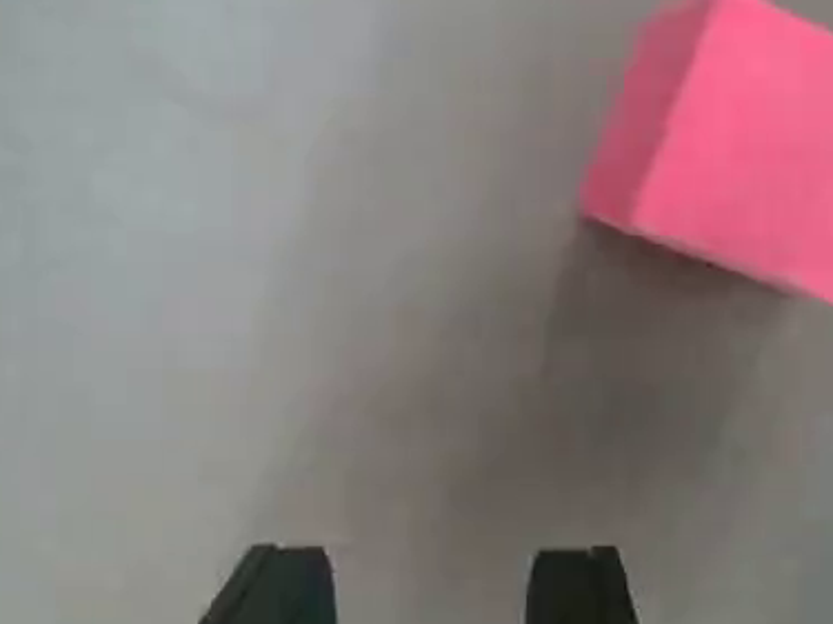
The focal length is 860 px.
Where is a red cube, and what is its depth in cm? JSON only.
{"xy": [765, 141], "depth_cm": 20.1}
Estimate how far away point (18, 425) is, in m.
0.242
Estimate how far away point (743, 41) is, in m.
0.197
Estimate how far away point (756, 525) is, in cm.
28.2
